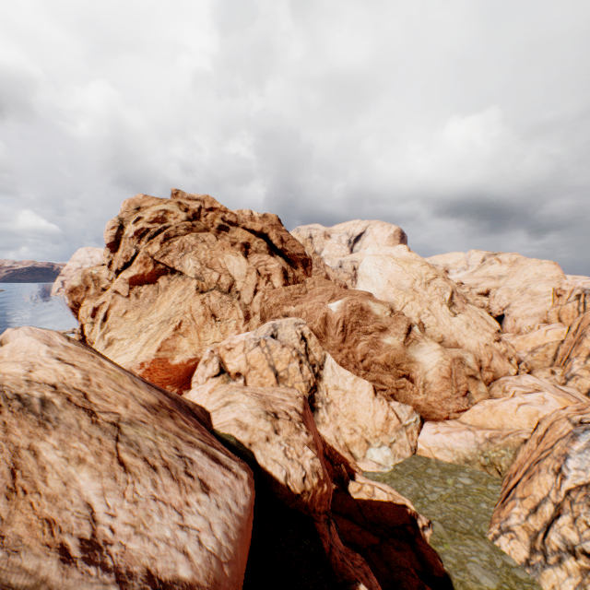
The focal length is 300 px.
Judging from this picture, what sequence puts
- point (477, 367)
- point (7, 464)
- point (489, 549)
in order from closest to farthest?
point (7, 464), point (489, 549), point (477, 367)

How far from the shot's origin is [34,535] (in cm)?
238

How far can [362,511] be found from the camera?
53.0 feet

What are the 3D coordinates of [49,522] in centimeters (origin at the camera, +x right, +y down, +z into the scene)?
(-210, 194, 252)

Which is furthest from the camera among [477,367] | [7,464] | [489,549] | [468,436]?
[477,367]

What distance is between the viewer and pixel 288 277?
44.9 meters

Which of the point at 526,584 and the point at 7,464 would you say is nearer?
the point at 7,464

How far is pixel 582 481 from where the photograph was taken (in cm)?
1416

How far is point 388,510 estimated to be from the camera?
53.9 ft

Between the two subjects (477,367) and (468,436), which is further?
(477,367)

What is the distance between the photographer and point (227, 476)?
3.99 metres

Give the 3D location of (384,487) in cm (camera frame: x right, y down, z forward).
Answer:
(618, 1321, 2028)

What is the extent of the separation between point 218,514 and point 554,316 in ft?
216

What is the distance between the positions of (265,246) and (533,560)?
41.4 m

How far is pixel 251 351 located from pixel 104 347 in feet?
56.5

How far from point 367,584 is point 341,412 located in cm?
2156

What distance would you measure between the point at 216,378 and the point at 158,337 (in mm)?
8031

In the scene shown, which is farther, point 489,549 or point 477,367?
point 477,367

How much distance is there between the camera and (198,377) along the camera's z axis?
3103cm

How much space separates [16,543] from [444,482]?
26.0 m

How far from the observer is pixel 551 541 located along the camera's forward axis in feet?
43.9

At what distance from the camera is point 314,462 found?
7.37 meters

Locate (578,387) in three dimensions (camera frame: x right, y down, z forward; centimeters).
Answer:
(3034, 992, 3158)
